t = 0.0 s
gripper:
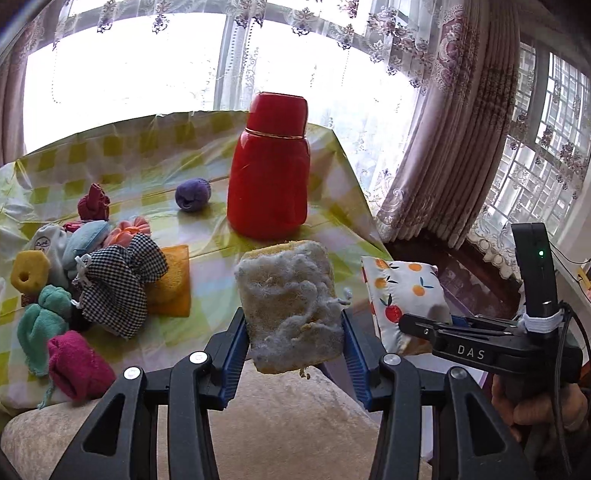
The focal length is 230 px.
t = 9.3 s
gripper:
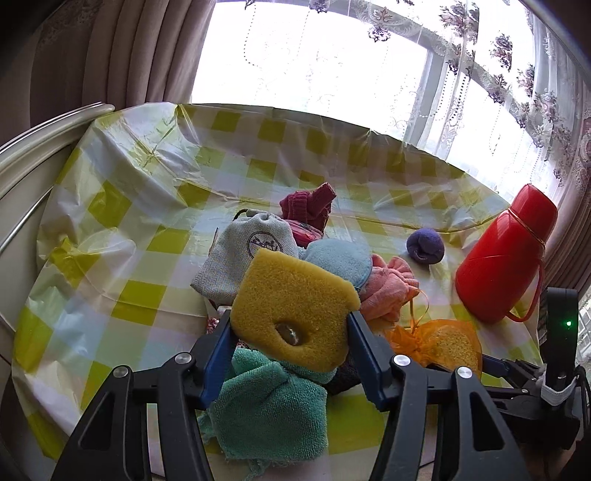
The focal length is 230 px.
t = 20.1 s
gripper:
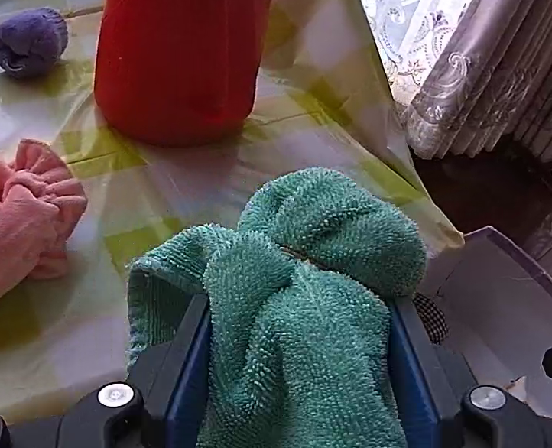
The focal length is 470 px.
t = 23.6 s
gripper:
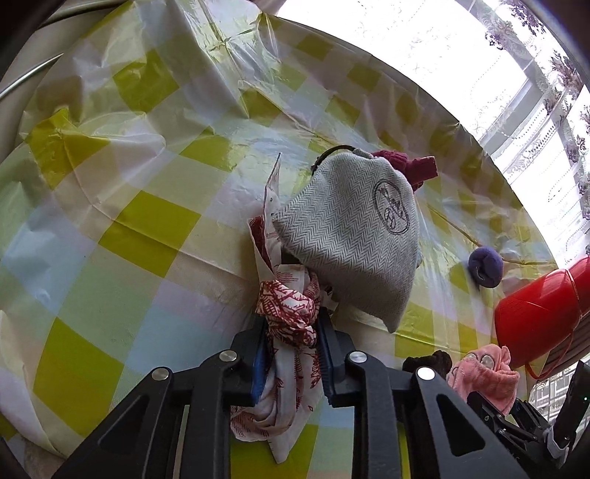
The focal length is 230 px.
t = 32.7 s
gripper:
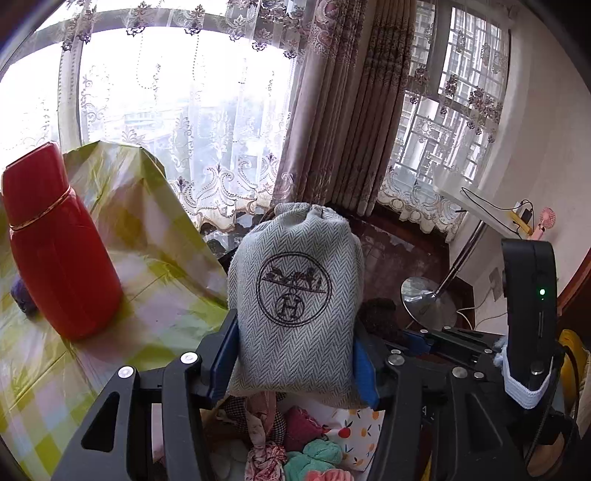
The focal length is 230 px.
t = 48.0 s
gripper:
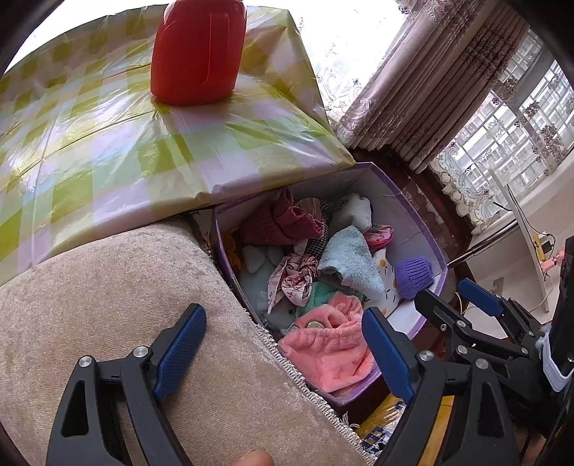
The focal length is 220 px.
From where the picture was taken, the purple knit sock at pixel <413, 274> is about 31.3 centimeters away.
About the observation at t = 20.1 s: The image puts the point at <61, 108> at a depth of 35.9 centimeters.
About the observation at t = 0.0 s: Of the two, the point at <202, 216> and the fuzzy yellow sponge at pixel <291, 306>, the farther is the point at <202, 216>.
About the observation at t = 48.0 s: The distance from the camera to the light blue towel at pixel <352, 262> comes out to 26.0 centimeters.
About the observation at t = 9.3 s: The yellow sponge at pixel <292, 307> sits 11.0 centimeters from the camera.
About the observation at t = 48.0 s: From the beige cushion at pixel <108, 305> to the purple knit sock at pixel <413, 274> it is 37.8 centimeters.
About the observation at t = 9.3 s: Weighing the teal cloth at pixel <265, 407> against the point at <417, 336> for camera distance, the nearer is the teal cloth at pixel <265, 407>.
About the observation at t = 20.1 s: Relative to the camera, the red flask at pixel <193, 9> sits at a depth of 28.1 centimeters.
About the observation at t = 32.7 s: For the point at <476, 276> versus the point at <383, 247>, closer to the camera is the point at <476, 276>.
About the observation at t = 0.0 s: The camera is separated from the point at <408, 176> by 114.6 centimeters.
